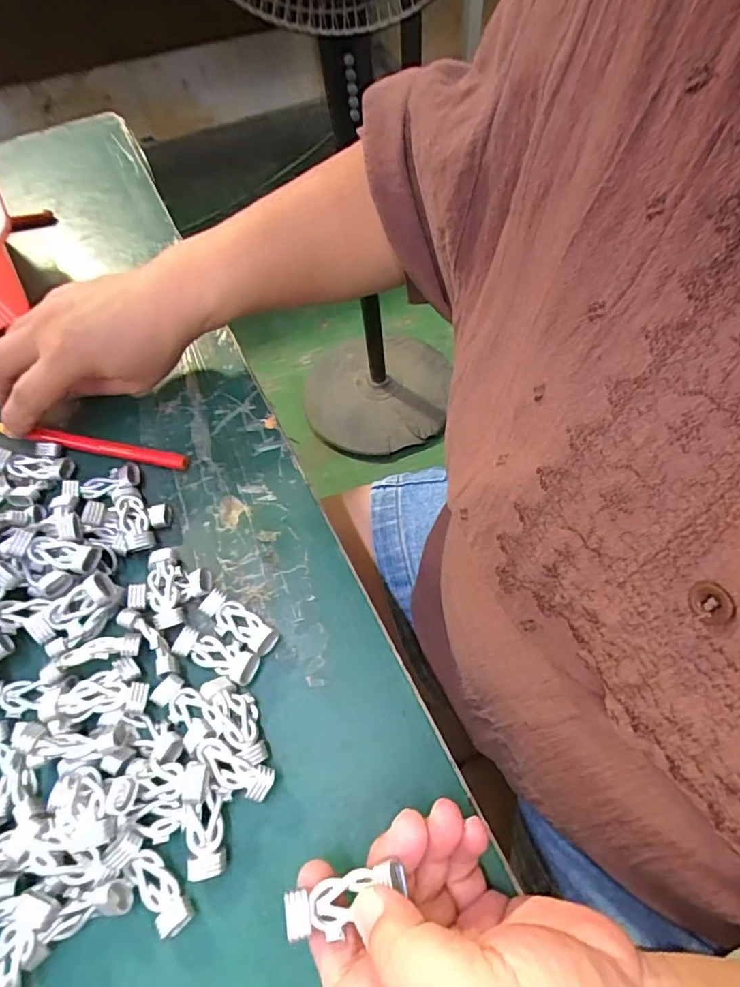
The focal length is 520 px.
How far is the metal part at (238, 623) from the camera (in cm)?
27.6
